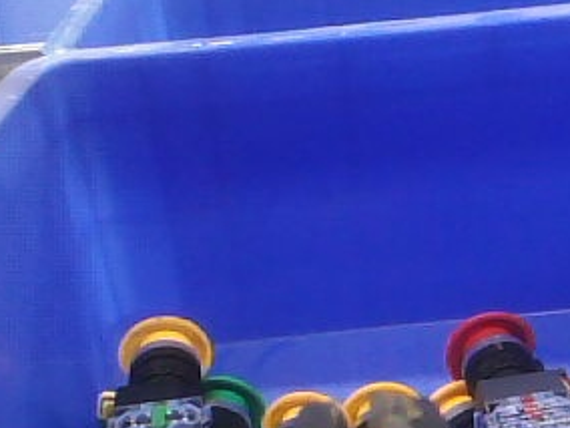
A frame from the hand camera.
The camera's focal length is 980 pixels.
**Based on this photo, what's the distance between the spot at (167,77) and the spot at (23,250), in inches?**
4.4

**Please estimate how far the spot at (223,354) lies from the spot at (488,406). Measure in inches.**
7.1

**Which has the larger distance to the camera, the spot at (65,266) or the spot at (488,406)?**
spot at (65,266)

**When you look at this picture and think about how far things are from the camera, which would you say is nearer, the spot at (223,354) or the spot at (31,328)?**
spot at (31,328)

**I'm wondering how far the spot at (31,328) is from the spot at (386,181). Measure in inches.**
7.2

